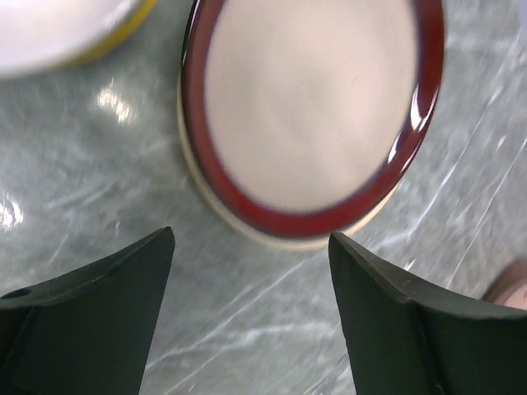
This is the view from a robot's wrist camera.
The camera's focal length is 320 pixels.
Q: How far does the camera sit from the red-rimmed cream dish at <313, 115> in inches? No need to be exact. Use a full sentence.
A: In this image, the depth of the red-rimmed cream dish at <313, 115> is roughly 9 inches.
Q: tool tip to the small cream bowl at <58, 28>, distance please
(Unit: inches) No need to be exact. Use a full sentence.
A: Right now, the small cream bowl at <58, 28> is 4 inches from the gripper tips.
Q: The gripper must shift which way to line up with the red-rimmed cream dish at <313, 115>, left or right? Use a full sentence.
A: For alignment with the red-rimmed cream dish at <313, 115>, the direction of travel is right.
